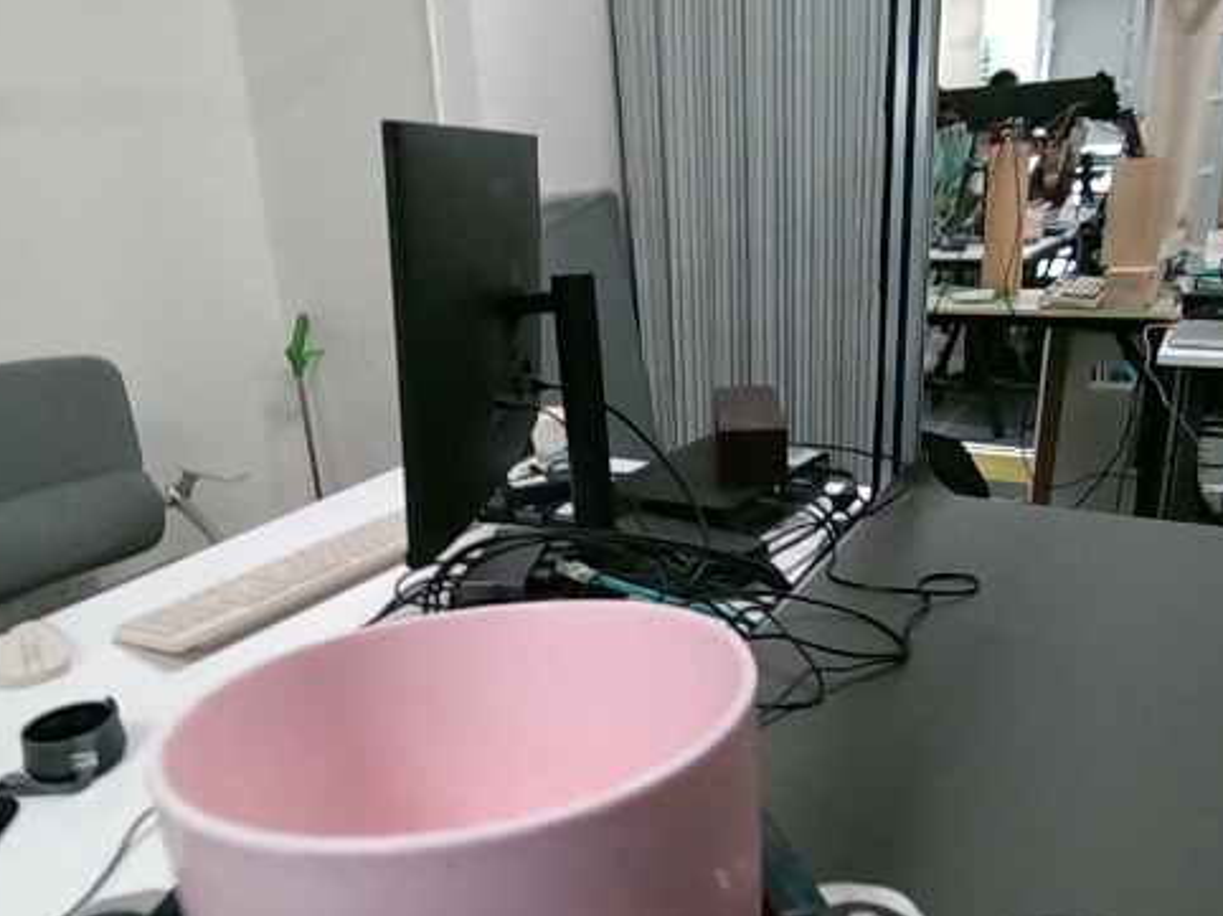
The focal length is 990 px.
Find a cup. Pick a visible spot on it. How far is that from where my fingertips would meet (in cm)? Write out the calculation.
Where the fingertips would meet: at (515, 864), depth: about 16.4 cm
Cup: at (463, 836), depth: about 8.9 cm
Forward = object depth - fingertip depth = 8.9 - 16.4 = -7.5 cm
Right of the fingertips: about 0.0 cm
Down from the fingertips: about -3.1 cm
Straight-line distance = sqrt(forward^2 + right^2 + down^2) = sqrt((-7.5)^2 + 0.0^2 + (-3.1)^2) = 8.1 cm
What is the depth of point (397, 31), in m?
2.175
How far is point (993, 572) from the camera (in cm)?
100.5
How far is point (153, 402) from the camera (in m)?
2.350
